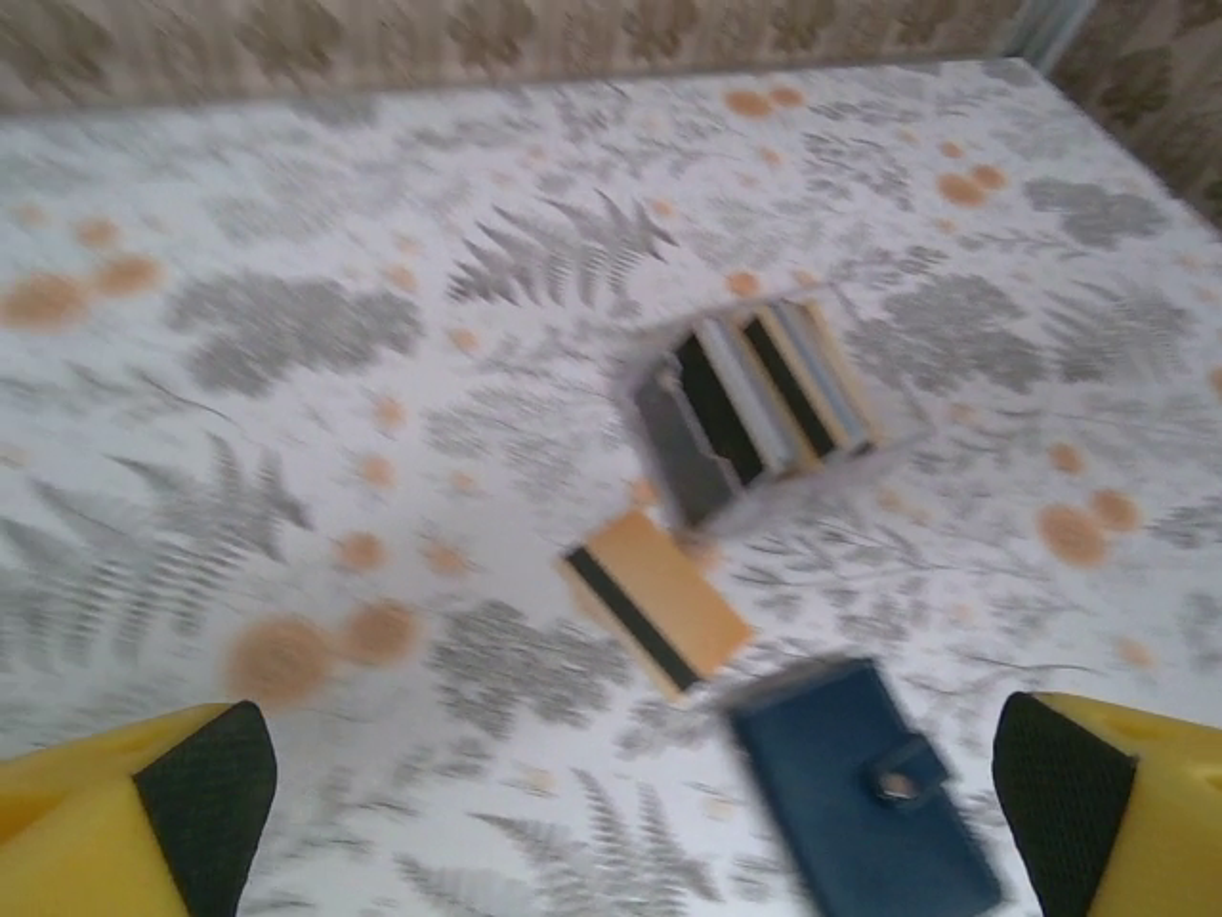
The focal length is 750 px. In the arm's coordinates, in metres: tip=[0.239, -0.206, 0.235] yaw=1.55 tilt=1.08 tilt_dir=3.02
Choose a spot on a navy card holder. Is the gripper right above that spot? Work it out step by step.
Navy card holder: at (881, 841)
Where the gripper would land: (515, 896)
Gap right in the image: about 0.141 m
Gap up in the image: about 0.019 m
Image right, in the arm's axes = (cos(yaw), sin(yaw)) = (cos(1.55), sin(1.55)) = (0.021, 1.000)
Image up, in the arm's axes = (-sin(yaw), cos(yaw)) = (-1.000, 0.021)
Move = gap right * image right + gap up * image up = 0.141 * (0.021, 1.000) + 0.019 * (-1.000, 0.021) = (-0.016, 0.141) m
Goal = tip + move = (0.239, -0.206) + (-0.016, 0.141) = (0.223, -0.065) m
Length of the move = sqrt((-0.016)^2 + 0.141^2) = 0.142 m
Lined up (within 0.02 m)? 0.142 >= 0.02, so no
